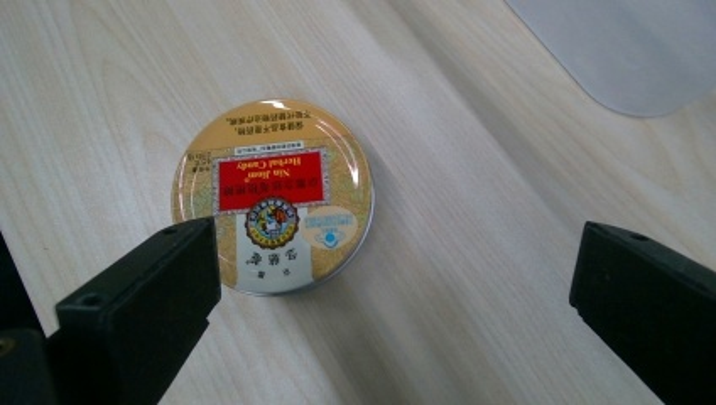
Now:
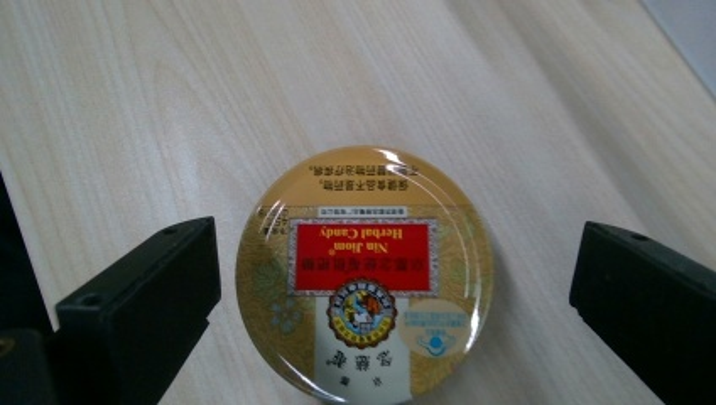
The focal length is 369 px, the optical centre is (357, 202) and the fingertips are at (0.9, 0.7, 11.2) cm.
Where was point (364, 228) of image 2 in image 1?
[271, 160]
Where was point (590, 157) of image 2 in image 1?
[458, 101]
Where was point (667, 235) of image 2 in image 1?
[521, 153]
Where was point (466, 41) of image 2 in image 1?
[357, 23]
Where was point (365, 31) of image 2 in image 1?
[276, 21]
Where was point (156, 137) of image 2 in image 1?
[106, 119]
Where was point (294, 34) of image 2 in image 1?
[218, 29]
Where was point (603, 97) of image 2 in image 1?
[466, 55]
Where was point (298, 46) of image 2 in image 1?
[221, 38]
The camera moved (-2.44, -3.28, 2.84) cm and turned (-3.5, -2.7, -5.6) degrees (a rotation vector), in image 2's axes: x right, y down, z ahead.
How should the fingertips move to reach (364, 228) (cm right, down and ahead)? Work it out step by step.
Same point in image 1: (271, 160)
Lens distortion: small
Corrected for the turn = (271, 160) rotated by (3.5, 2.7, 5.6) degrees = (294, 130)
Parallax in y = 130 - 228 = -98 px
Pixels from centre = 130 - 202 = -72 px
Depth = (focal length * move down - pixels from centre * move ahead) / parallax = (369 * (-3.28) - (-72) * 2.84) / (-98) = (-1210.32 - (-204.48)) / (-98) = -1005.84 / (-98) = 10.3 cm
Right of the camera = (x - centre x) * depth / focal length = (364 - 357) * 10.3 / 369 = 0.2 cm
Down from the camera = (y - centre y) * depth / focal length = (228 - 202) * 10.3 / 369 = 0.7 cm
From the fingertips = (right, down, depth) - fingertips = (0.2, 0.7, 10.3) - (0.9, 0.7, 11.2) = (-0.7, 0.0, -0.9) cm
Is that point where the fingertips would close? yes
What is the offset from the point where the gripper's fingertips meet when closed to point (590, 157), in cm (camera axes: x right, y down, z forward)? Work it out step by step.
Same point in image 1: (458, 101)
Lens distortion: small
Corrected for the turn = (458, 101) rotated by (3.5, 2.7, 5.6) degrees = (490, 86)
Parallax in x = 490 - 590 = -100 px
Pixels from centre = 490 - 357 = 133 px
Depth = (focal length * move right - pixels from centre * move ahead) / parallax = (369 * (-2.44) - 133 * 2.84) / (-100) = (-900.36 - 377.72) / (-100) = -1278.08 / (-100) = 12.8 cm
Right of the camera = (x - centre x) * depth / focal length = (590 - 357) * 12.8 / 369 = 8.1 cm
Down from the camera = (y - centre y) * depth / focal length = (157 - 202) * 12.8 / 369 = -1.6 cm
From the fingertips = (right, down, depth) - fingertips = (8.1, -1.6, 12.8) - (0.9, 0.7, 11.2) = (7.2, -2.3, 1.6) cm
Is that point where the fingertips would close? no
